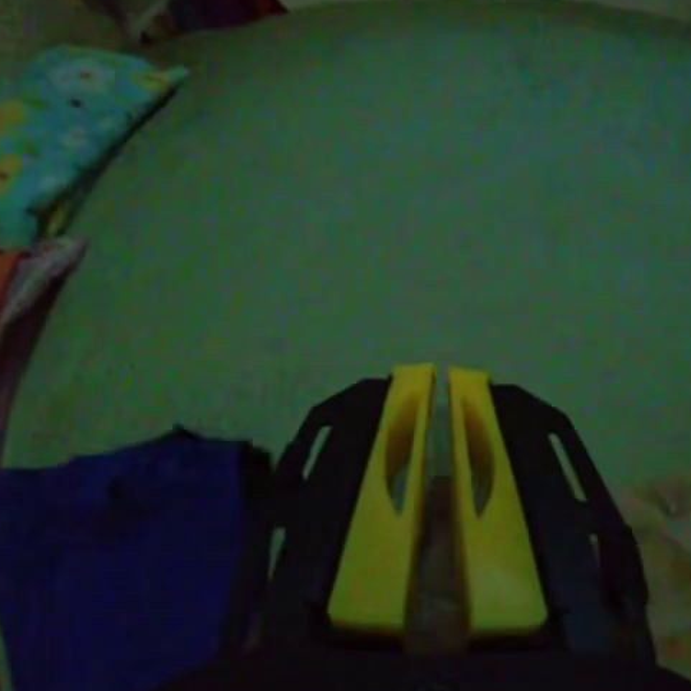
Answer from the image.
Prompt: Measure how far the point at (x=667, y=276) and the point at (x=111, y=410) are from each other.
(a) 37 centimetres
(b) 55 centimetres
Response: (b)

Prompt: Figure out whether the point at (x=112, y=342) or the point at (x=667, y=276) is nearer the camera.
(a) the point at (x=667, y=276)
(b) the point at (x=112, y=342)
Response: (a)

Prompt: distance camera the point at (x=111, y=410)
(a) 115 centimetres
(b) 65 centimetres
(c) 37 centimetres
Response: (c)

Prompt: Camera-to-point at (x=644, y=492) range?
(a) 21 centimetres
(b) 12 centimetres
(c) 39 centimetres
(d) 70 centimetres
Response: (a)

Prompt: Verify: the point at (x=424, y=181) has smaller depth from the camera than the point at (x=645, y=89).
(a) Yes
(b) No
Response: (a)

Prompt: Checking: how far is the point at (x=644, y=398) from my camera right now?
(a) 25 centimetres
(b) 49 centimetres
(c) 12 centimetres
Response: (a)

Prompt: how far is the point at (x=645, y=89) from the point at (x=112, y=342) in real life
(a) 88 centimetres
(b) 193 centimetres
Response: (a)

